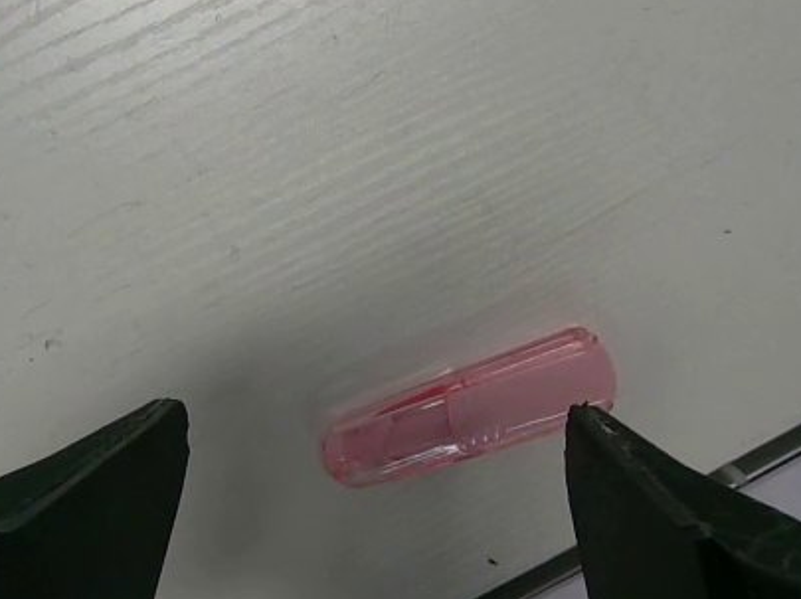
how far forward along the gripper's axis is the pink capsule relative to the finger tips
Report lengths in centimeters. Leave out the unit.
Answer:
4
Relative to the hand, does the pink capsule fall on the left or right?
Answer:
right
